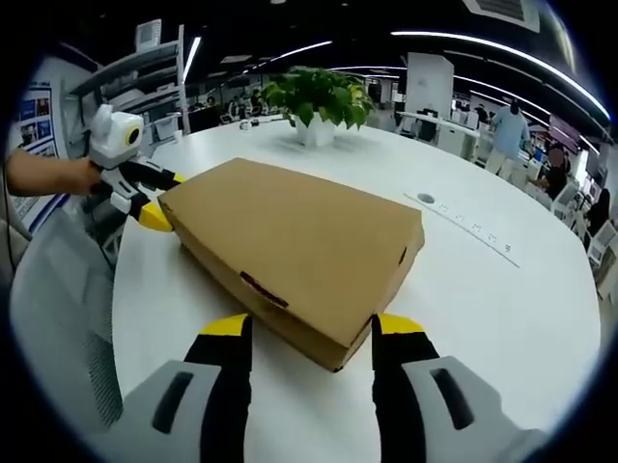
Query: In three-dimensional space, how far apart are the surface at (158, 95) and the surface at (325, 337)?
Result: about 244 cm
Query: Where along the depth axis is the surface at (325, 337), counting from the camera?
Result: about 9 cm
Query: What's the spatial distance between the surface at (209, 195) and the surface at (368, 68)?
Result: about 669 cm
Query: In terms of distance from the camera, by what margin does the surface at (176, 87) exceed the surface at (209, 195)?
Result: about 116 cm
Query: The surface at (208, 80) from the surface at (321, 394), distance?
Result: about 712 cm
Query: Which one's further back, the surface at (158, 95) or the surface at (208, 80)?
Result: the surface at (208, 80)
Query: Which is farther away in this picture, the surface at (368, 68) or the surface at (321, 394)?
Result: the surface at (368, 68)
